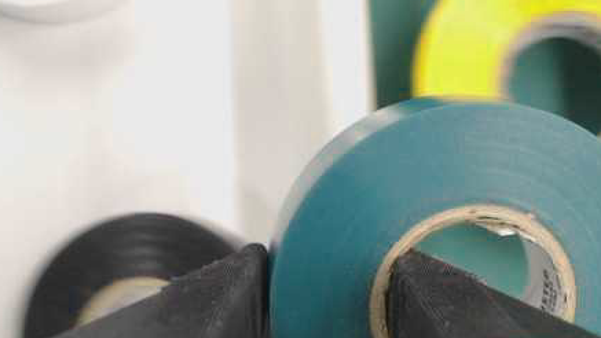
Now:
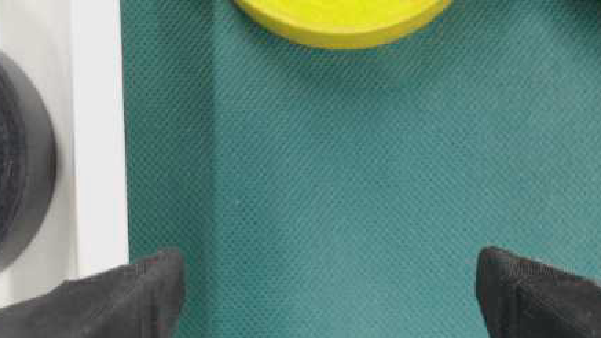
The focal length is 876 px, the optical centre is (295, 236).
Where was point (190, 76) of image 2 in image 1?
hidden
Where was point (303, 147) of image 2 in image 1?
hidden
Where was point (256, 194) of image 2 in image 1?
out of view
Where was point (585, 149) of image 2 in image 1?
out of view
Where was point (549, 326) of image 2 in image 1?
on the gripper
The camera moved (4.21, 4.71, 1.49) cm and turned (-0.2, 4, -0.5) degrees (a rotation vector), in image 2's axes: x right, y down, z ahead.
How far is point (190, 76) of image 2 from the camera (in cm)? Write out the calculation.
Match in image 1: hidden, so can't triangulate
Depth: about 22.4 cm
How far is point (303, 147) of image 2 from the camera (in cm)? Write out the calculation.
Match in image 1: hidden, so can't triangulate
Depth: about 22.4 cm
